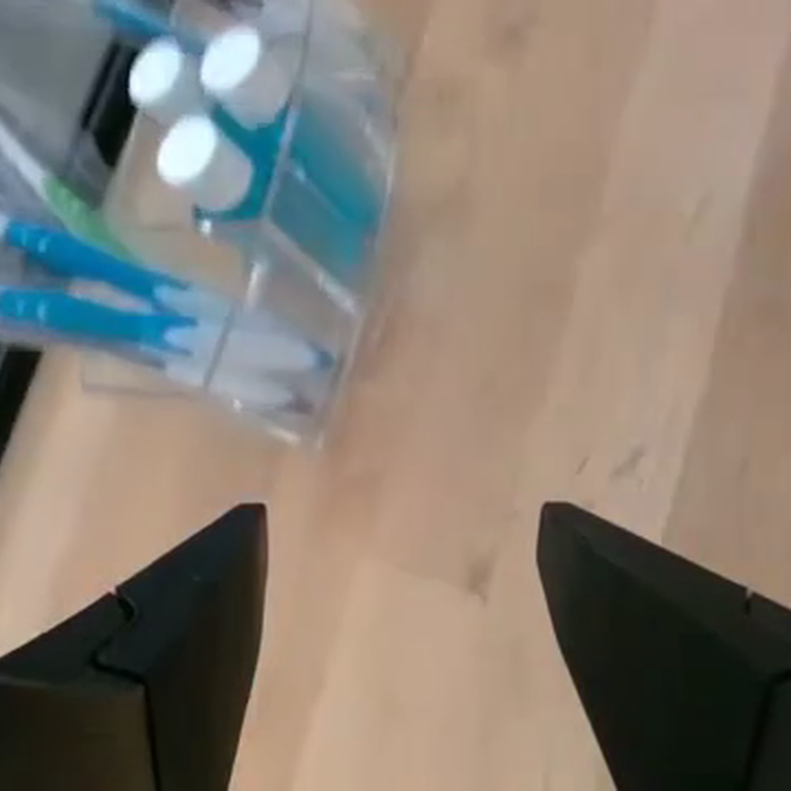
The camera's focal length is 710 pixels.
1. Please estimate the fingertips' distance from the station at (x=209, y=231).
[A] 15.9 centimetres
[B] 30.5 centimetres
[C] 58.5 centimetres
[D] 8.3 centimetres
A
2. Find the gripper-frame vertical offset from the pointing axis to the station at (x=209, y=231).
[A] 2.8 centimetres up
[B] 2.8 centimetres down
A
